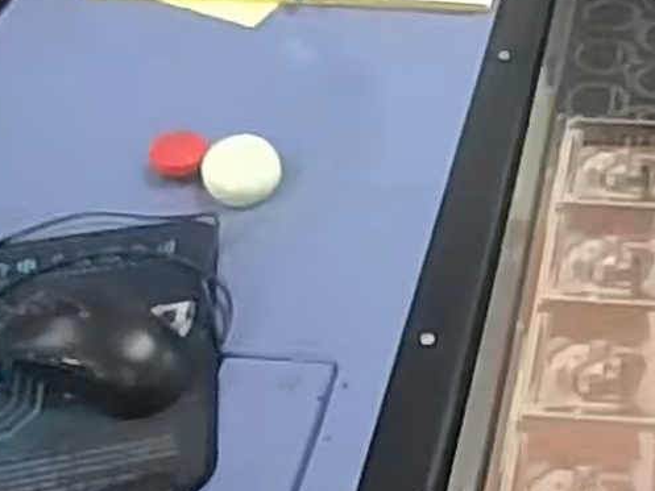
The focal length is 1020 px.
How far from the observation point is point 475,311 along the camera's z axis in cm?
58.0

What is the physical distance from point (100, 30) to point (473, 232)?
360mm

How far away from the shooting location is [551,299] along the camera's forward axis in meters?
0.573

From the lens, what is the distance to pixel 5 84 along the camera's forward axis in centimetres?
82.2

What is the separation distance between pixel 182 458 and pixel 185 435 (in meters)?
0.016

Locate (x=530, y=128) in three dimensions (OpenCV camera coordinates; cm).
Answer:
(13.5, -7.9, 69.1)

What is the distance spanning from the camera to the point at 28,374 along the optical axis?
601 mm

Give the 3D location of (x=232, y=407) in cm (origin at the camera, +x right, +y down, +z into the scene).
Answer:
(-4.6, 8.5, 56.2)

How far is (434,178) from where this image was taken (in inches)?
26.64

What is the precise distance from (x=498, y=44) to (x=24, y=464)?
429 millimetres

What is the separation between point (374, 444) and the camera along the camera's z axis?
526mm

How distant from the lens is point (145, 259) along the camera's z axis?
65.8 cm

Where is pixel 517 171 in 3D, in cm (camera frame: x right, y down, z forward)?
(12.1, -4.8, 66.3)

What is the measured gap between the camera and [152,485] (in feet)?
1.681

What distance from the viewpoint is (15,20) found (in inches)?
34.17
